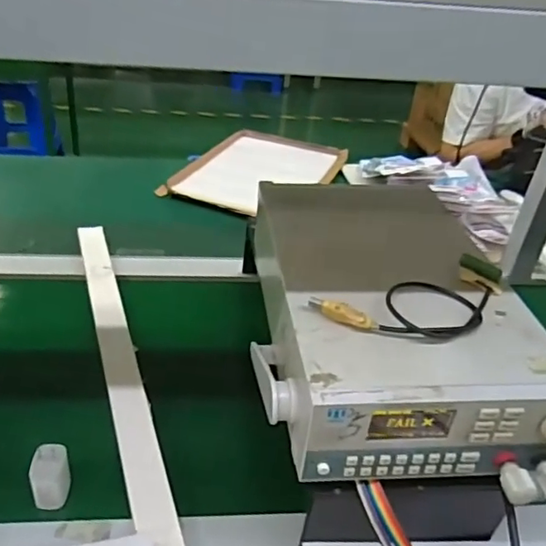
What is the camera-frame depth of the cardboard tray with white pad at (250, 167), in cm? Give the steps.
Opposite edges: (155, 193), (347, 152)
Actual size across the line of sight ≈ 42.1 cm
Apparent size = √((347 − 155)² + (193 − 152)²) = 196 px
Focal length ≈ 560 px
Distance = focal length × actual size ÷ apparent size = 560 × 42.1 ÷ 196 = 120.3 cm
